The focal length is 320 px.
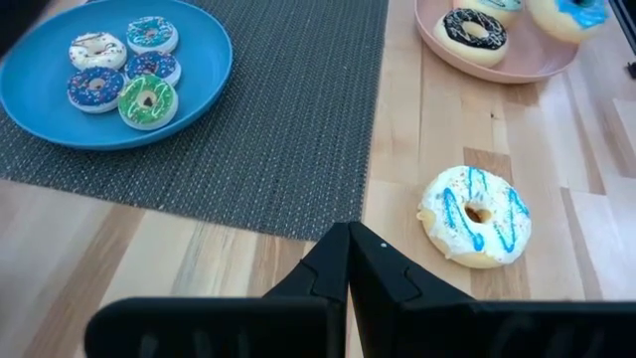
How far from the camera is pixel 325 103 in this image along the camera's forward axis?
0.32 metres

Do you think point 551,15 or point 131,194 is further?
point 551,15

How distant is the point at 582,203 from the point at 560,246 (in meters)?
0.05

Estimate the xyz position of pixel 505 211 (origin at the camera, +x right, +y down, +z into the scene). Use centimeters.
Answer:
(13.6, 2.1, 23.7)

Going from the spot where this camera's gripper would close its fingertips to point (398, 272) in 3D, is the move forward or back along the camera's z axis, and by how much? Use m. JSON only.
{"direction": "back", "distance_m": 0.040}

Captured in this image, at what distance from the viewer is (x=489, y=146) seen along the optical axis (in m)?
0.31

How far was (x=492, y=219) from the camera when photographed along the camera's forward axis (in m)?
0.23

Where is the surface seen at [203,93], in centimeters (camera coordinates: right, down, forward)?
(-11.0, -8.3, 29.9)

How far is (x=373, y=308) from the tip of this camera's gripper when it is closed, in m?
0.04

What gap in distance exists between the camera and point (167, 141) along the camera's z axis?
0.28 m

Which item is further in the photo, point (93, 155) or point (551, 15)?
point (551, 15)

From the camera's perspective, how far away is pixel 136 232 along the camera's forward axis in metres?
0.24

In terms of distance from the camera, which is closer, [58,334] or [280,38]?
[58,334]

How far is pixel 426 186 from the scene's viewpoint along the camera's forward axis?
278 mm

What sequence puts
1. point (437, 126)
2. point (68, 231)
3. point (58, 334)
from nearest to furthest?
1. point (58, 334)
2. point (68, 231)
3. point (437, 126)

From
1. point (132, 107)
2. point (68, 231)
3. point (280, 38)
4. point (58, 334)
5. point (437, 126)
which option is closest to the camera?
point (58, 334)

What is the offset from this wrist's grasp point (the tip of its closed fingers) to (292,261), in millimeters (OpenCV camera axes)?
(-31, 38, 128)

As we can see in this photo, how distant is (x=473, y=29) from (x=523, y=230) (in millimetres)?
228

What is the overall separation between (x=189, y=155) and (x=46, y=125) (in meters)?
0.12

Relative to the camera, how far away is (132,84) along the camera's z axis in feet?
0.90

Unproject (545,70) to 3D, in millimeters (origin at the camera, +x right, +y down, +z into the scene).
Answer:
(249, -126, 353)

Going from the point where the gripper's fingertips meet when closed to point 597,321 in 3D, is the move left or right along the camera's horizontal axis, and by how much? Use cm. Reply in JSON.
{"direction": "right", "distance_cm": 2.1}

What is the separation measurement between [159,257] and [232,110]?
0.14 metres

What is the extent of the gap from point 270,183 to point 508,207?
0.18 m

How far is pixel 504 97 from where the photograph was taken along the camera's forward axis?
0.34m

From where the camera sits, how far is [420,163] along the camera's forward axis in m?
0.29
